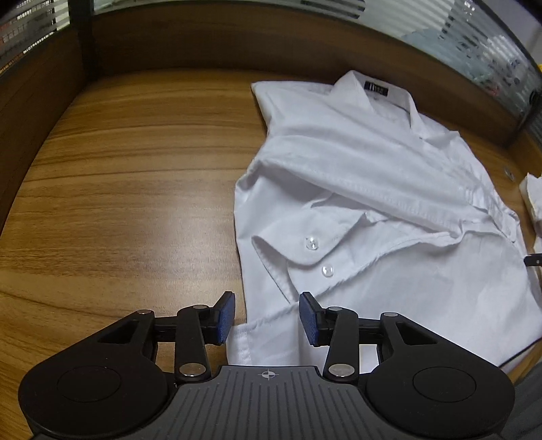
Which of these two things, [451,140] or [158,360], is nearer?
[158,360]

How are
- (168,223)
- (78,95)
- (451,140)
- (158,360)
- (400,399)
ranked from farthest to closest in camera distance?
(451,140)
(78,95)
(168,223)
(158,360)
(400,399)

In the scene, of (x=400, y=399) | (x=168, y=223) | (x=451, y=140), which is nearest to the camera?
(x=400, y=399)

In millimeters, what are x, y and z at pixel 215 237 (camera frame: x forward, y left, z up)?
(223, 49, -3)

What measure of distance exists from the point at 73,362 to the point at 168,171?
23.0cm

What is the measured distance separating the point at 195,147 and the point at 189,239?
12.1 centimetres

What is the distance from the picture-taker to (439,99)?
1.486 feet

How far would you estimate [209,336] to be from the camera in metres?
0.108

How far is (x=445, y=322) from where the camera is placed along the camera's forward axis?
0.203m

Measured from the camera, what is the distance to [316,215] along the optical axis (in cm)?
23.8

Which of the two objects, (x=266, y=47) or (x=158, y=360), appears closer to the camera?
(x=158, y=360)

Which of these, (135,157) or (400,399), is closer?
(400,399)

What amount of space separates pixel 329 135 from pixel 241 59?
0.840 ft

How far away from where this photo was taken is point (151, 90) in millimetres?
325

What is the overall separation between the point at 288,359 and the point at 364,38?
52.7 centimetres

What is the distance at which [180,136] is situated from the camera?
0.279m

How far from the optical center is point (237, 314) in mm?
193

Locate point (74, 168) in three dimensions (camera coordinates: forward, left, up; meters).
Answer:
(0.229, 0.240, 0.081)

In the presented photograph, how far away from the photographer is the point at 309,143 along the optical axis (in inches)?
10.64

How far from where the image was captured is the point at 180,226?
0.727ft

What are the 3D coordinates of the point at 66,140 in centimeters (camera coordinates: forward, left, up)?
(24.8, 28.8, 13.3)

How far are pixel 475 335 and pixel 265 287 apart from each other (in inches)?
9.69

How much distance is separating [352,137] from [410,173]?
0.095 metres
